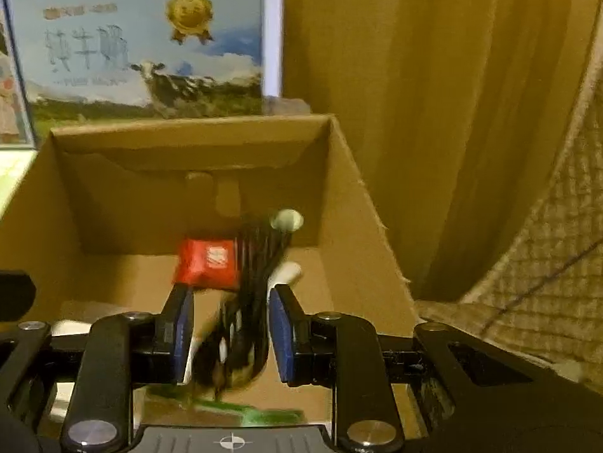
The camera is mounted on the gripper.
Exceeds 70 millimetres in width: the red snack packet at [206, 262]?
no
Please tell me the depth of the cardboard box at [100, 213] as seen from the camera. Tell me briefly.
Roughly 377 millimetres.
